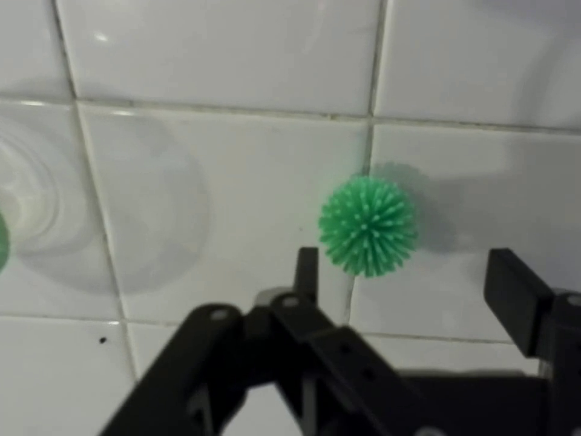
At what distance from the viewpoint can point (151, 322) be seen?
0.759 ft

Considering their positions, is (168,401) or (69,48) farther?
(69,48)

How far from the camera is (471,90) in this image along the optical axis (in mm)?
159

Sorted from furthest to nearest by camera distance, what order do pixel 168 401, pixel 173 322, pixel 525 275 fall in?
pixel 173 322 > pixel 525 275 > pixel 168 401

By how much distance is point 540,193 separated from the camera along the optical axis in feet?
0.580

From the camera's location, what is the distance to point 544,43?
5.84 inches

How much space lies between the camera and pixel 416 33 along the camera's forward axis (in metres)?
0.151

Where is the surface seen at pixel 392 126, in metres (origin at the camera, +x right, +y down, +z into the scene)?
(0.039, -0.035, 0.169)

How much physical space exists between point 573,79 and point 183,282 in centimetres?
18.5

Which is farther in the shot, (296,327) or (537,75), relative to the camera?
(537,75)

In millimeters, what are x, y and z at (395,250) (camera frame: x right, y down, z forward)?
(42, 13, 173)

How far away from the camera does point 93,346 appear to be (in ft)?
0.800

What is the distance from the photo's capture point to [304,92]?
165 mm

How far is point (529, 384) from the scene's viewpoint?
0.293ft

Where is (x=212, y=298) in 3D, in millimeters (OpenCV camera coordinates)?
(-38, 39, 220)

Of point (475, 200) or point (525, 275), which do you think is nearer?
point (525, 275)

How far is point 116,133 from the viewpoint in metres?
0.180

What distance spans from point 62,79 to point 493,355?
23.4 cm

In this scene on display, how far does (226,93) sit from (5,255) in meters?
0.101

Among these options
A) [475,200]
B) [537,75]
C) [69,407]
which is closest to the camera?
[537,75]

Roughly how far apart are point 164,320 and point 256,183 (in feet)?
0.308

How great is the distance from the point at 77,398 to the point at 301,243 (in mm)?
172

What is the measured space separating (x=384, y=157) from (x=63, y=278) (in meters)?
0.161
